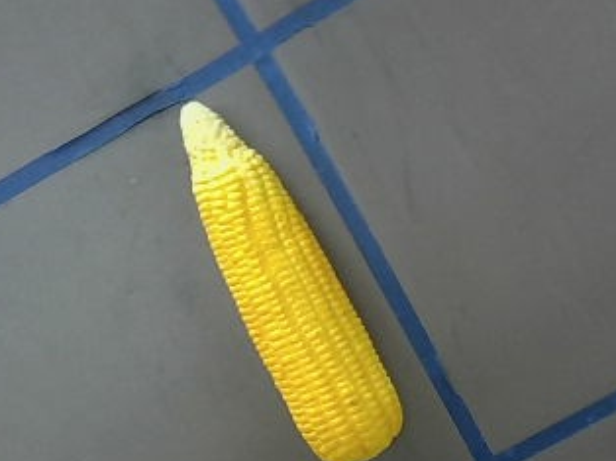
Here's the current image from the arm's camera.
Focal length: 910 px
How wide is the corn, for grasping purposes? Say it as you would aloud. Two inches.
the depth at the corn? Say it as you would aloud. Sixteen inches.
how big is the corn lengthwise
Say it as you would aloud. Seven inches.
